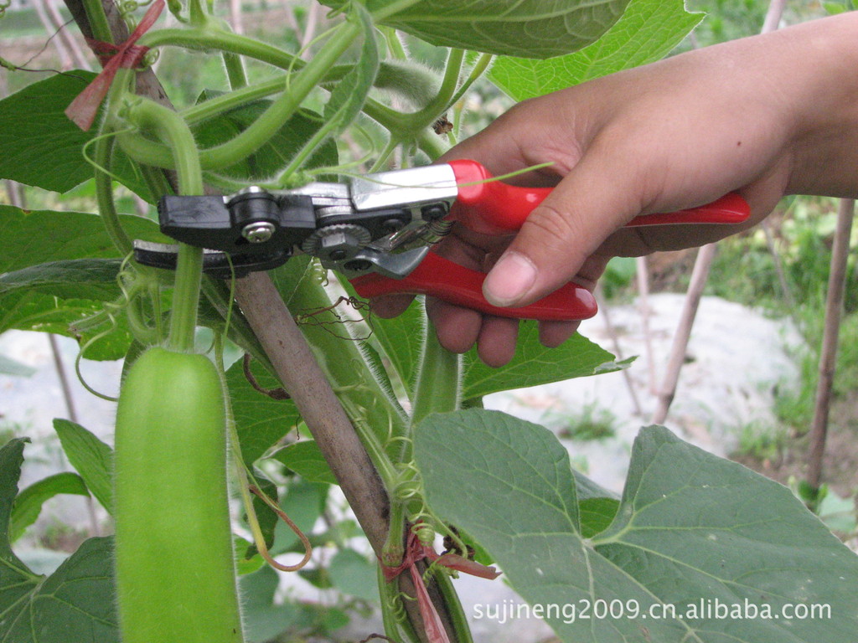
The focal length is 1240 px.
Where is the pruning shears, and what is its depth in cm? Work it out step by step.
Pixel: (384, 234)
Opposite edges: (135, 242), (744, 220)
Apparent span = sqrt((744 - 135)^2 + (242 - 220)^2) = 609 px
Physical span ≈ 21.4 cm
Distance = focal length * physical span / apparent span = 1240 * 21.4 / 609 = 43.6 cm
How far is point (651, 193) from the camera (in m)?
0.46
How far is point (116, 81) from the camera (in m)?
0.39
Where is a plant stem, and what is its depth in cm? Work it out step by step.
Pixel: (185, 187)
Opposite edges: (167, 108), (192, 348)
Apparent span = sqrt((192 - 167)^2 + (348 - 108)^2) = 241 px
Physical span ≈ 7.3 cm
Distance = focal length * physical span / apparent span = 1240 * 7.3 / 241 = 37.6 cm
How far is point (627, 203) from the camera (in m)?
0.46
